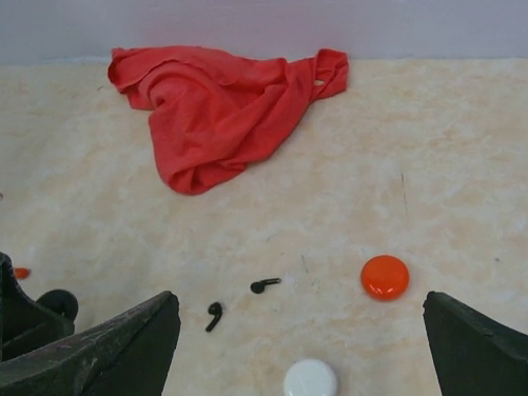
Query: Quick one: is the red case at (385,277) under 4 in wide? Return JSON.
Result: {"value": true}
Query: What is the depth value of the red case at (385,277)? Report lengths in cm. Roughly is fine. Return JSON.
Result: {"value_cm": 42}
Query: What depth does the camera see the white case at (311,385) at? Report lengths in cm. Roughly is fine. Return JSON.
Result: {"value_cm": 37}
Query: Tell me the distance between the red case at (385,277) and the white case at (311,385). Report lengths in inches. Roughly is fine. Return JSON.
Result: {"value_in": 5}
